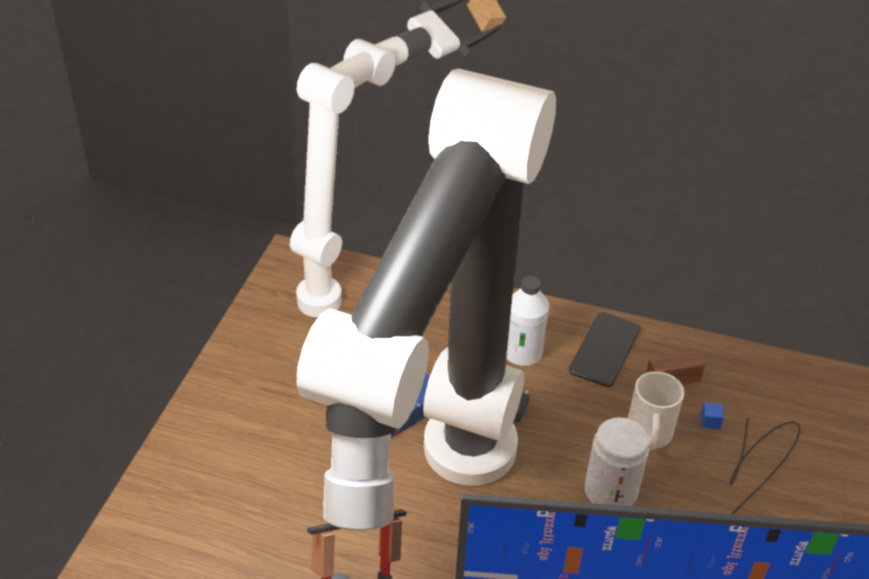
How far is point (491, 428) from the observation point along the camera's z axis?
157.9 centimetres

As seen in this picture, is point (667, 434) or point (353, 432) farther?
point (667, 434)

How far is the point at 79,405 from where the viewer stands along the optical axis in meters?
2.70

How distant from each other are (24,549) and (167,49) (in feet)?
4.30

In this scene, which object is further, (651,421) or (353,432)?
(651,421)

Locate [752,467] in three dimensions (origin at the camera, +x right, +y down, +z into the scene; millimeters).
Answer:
(485, 271, 1708)

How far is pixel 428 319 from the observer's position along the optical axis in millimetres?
1272

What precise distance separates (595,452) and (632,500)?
0.11 meters

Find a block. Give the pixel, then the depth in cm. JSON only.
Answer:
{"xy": [680, 366], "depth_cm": 179.8}

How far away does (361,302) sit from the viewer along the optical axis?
126.5 cm

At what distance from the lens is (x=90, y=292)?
2.99 metres

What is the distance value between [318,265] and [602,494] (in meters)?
0.60

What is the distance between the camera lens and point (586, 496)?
1659mm

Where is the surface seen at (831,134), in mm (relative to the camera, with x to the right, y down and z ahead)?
(1283, -502, 3620)

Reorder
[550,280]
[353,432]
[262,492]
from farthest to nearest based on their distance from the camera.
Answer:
[550,280] → [262,492] → [353,432]

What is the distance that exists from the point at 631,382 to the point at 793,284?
1436 mm

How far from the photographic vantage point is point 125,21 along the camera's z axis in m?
2.91

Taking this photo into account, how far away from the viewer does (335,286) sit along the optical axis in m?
1.92
